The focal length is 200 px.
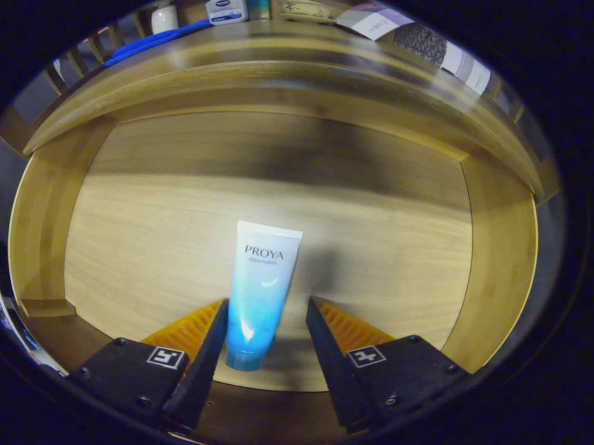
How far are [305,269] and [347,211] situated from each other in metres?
0.061

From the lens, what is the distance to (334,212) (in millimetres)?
158

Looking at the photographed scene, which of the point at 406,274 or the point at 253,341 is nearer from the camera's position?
the point at 253,341

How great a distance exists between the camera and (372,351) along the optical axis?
0.068 m

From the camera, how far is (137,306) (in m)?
0.126

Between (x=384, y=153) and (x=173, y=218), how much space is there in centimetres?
20.2

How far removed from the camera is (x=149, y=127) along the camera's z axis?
6.28 inches

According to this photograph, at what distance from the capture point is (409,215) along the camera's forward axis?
16.4 centimetres

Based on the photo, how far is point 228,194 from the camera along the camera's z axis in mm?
155

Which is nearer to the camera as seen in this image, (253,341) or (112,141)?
(253,341)

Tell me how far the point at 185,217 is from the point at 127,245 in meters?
0.071

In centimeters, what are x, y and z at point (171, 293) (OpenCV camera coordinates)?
(-10.2, 6.7, 13.4)

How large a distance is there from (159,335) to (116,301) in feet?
0.384

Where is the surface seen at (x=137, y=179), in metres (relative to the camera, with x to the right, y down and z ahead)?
(-0.158, -0.053, 0.152)

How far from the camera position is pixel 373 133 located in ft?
0.569

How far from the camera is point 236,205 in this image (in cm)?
15.3

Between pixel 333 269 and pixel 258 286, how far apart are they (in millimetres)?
59

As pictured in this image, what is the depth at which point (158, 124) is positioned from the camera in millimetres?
161

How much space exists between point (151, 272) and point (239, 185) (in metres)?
0.116

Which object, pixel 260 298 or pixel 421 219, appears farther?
pixel 421 219

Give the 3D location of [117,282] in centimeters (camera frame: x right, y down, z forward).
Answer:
(-17.0, 6.5, 12.8)
